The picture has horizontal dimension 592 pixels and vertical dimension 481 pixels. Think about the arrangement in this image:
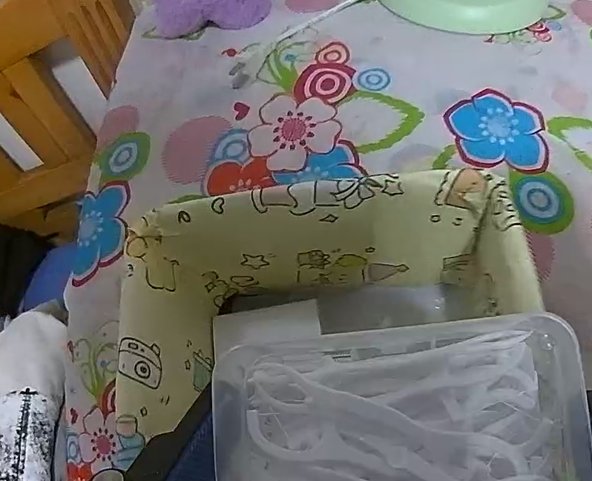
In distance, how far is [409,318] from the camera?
0.236m

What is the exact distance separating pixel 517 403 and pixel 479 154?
23.4cm

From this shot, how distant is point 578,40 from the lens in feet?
1.103

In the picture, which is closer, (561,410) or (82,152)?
(561,410)

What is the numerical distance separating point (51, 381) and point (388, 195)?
456mm

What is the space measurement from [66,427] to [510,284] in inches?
10.96

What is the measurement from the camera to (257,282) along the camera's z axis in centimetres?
23.4

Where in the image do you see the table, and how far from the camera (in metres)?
(469, 75), 0.331 metres

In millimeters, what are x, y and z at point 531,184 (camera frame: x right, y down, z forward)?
(155, -39, 273)

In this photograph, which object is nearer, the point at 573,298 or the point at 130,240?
the point at 130,240

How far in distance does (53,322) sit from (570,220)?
1.817 ft

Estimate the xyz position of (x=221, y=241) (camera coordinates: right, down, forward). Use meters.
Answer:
(-0.034, 0.000, 0.203)

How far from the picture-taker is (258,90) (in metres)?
0.361

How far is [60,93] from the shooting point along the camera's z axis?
0.550 m

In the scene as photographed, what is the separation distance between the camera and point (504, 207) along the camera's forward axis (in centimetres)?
15.9

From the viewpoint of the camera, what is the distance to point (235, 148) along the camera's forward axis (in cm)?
33.4

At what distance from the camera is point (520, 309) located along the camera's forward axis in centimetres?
14.4

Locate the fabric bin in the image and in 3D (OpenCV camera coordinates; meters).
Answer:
(320, 252), at (0.011, 0.006, 0.210)

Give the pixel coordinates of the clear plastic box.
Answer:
[403, 437]

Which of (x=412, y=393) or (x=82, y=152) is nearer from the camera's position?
(x=412, y=393)
